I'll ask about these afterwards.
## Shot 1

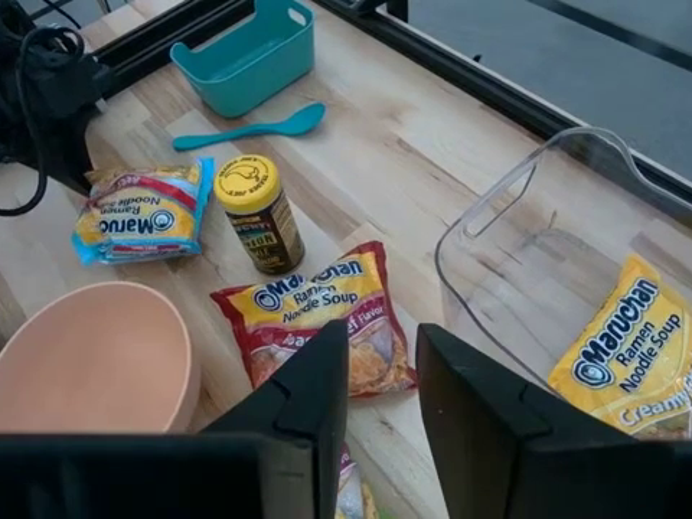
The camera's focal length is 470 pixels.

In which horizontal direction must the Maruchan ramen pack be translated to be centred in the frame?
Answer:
right
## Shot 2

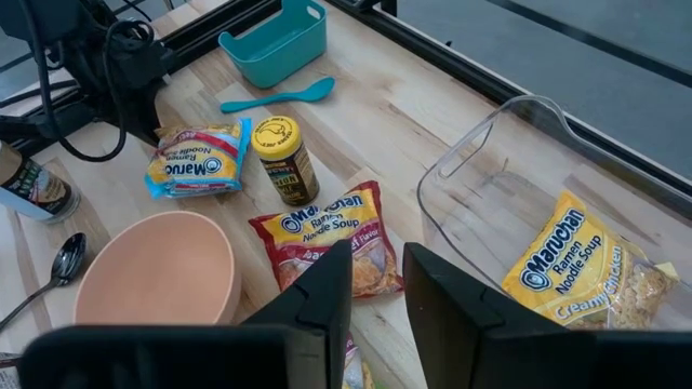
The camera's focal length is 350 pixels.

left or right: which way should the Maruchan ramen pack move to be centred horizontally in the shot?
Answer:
right
